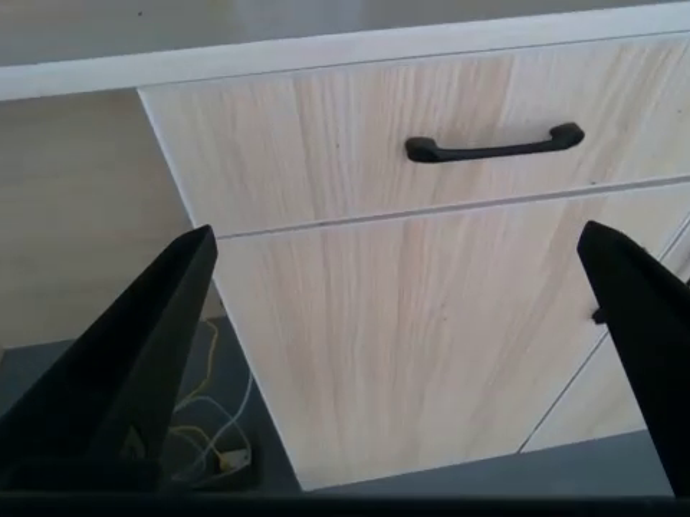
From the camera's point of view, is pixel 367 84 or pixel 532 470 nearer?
pixel 367 84

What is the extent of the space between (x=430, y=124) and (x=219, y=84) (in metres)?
0.142

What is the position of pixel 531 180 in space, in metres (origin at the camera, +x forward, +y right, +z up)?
(0.395, 0.160, 0.067)

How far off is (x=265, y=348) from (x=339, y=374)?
0.150 m

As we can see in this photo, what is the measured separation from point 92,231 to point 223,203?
33.89 inches

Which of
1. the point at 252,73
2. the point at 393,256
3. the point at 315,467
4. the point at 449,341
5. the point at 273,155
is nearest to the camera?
the point at 252,73

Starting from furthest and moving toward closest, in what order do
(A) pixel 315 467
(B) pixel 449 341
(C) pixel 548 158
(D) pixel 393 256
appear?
(A) pixel 315 467 → (B) pixel 449 341 → (D) pixel 393 256 → (C) pixel 548 158

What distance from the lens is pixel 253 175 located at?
33.3 cm

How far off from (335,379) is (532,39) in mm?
511

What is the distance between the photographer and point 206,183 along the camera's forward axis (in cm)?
33.0

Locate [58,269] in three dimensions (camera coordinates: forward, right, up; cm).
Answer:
(114.8, -67.8, -2.6)

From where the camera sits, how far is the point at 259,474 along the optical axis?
108.8 centimetres

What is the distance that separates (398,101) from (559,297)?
41.5 cm

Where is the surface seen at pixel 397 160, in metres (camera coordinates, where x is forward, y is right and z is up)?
(0.346, 0.039, 0.073)

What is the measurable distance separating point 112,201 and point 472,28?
0.922m

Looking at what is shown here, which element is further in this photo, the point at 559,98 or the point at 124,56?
the point at 559,98

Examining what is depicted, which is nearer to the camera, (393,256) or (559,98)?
(559,98)

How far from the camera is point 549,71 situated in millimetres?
308

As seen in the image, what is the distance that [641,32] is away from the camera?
29.8 centimetres

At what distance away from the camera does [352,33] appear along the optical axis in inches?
11.17

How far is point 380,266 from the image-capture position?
0.460 meters

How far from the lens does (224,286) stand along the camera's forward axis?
1.440 ft

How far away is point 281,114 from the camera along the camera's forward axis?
0.293m
